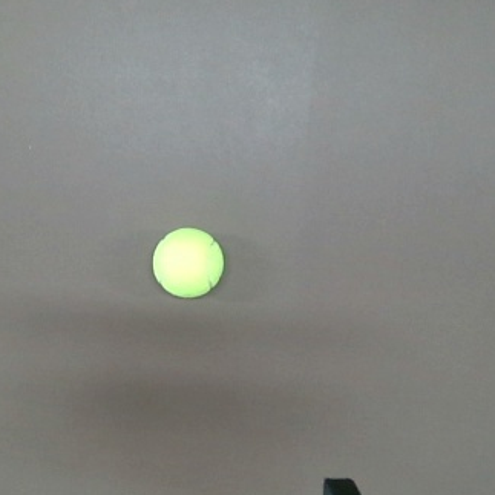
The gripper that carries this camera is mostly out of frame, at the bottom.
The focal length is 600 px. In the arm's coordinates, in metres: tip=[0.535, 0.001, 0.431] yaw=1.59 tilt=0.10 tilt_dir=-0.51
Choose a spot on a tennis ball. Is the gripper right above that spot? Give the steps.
Tennis ball: pixel (189, 262)
Where the gripper would land: (196, 260)
Error right in the picture ≈ -0.006 m
Error up in the picture ≈ -0.002 m
Picture right, in the arm's axes = (cos(yaw), sin(yaw)) = (cos(1.59), sin(1.59)) = (-0.019, 1.000)
Picture up, in the arm's axes = (-sin(yaw), cos(yaw)) = (-1.000, -0.019)
Move = error right * picture right + error up * picture up = -0.006 * (-0.019, 1.000) + (-0.002) * (-1.000, -0.019) = (0.002, -0.006) m
Goal = tip + move = (0.535, 0.001) + (0.002, -0.006) = (0.537, -0.005) m
Distance to move = sqrt(0.002^2 + (-0.006)^2) = 0.006 m
Lined up (within 0.02 m)? 0.006 < 0.02, so yes
